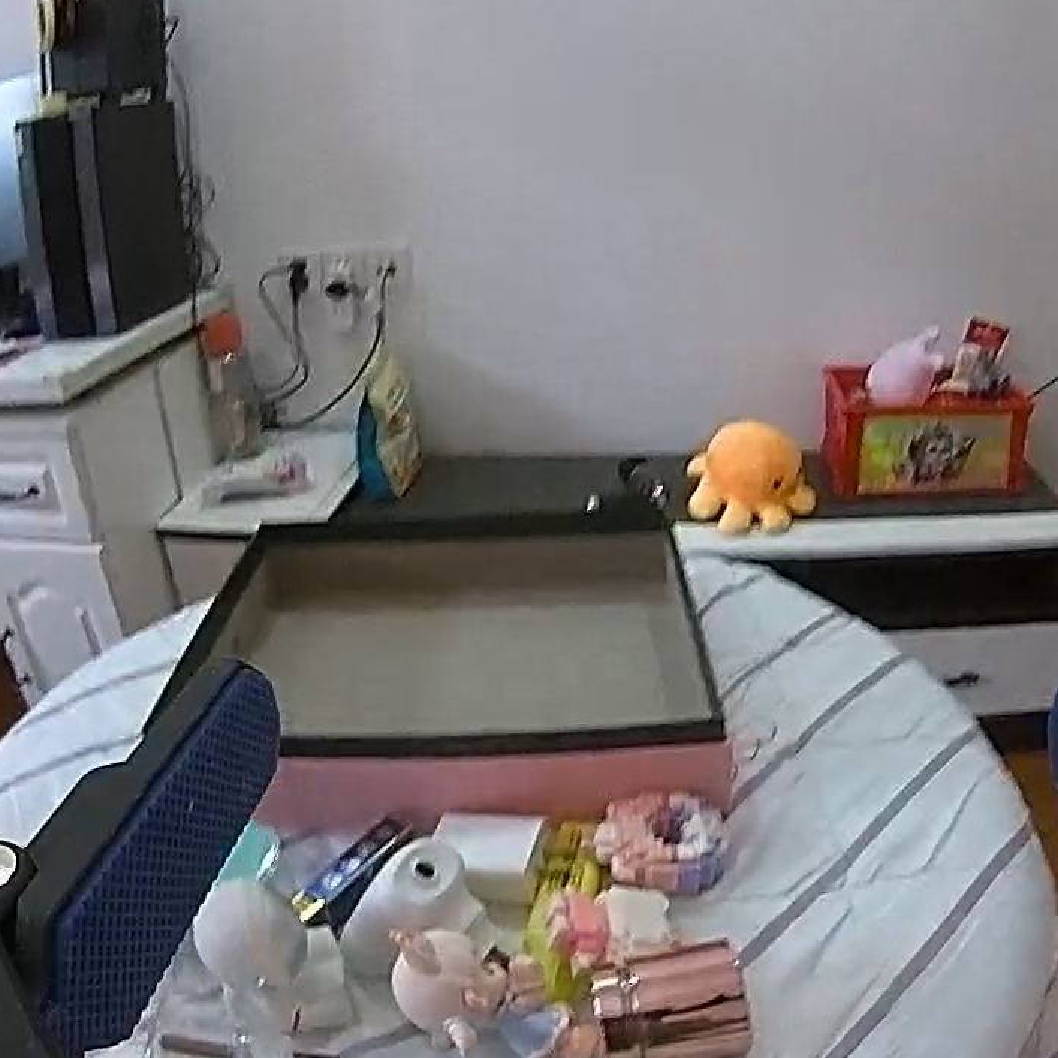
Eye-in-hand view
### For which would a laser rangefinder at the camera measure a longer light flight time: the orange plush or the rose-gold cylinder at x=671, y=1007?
The orange plush

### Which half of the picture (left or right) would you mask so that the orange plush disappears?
Right

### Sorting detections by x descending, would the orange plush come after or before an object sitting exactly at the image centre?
Before

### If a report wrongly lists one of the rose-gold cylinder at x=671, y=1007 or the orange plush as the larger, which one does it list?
The rose-gold cylinder

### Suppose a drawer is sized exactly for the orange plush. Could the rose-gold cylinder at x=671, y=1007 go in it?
Yes

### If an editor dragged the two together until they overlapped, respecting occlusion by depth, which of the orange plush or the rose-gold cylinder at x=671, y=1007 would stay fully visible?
The rose-gold cylinder

